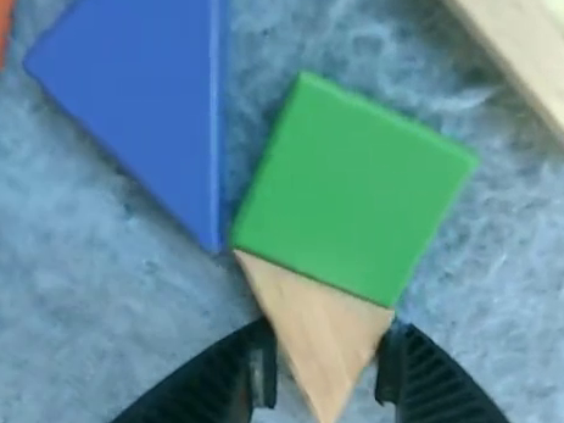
<question>how far away is the bare-wood triangle located at (319, 344) from the camera in this shot</question>
<answer>It's roughly 4.3 in from the lens.</answer>
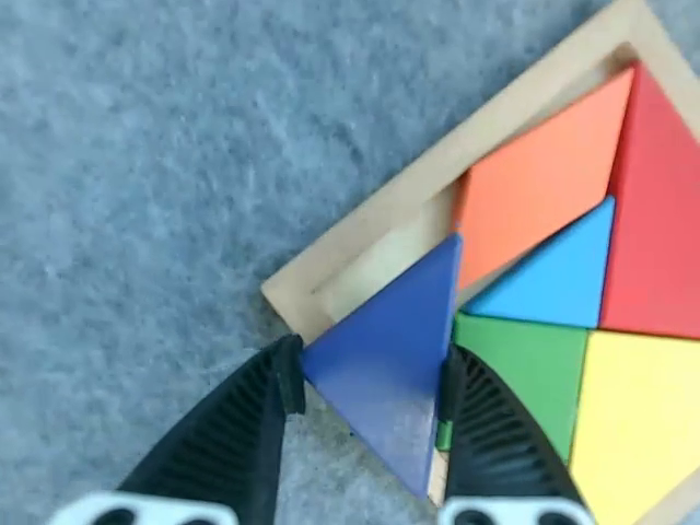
<question>how far away is the spot at pixel (592, 37) from the camera in this shot</question>
<answer>It's roughly 4.9 in from the lens.</answer>
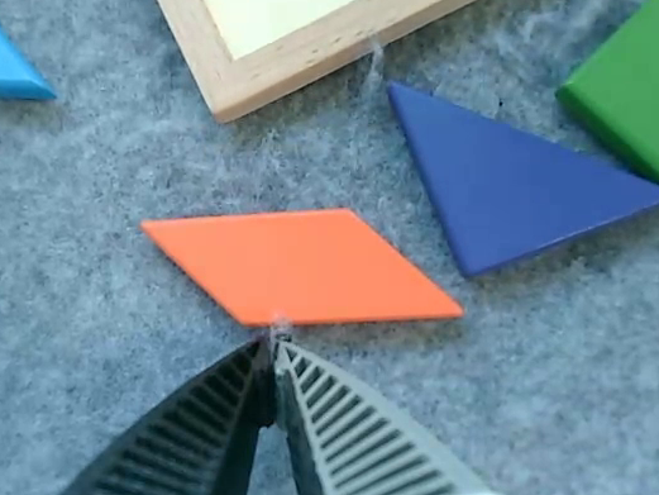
<question>how far away is the orange parallelogram located at (301, 267) from the camera in this shot</question>
<answer>It's roughly 4.9 in from the lens.</answer>
